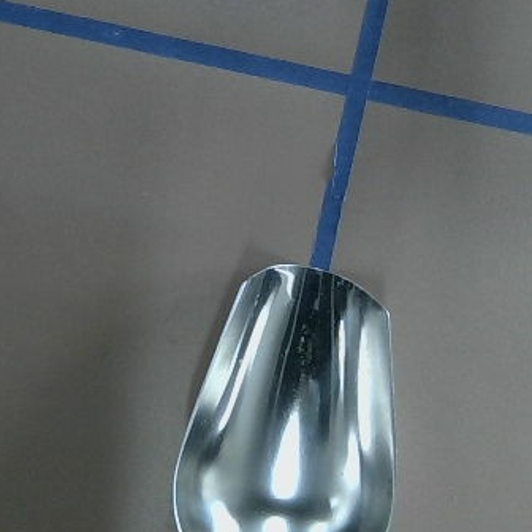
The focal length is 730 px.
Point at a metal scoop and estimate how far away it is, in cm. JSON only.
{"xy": [285, 444], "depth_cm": 33.2}
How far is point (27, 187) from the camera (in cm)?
35.0
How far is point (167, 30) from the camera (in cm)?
34.9
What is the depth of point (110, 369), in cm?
35.4
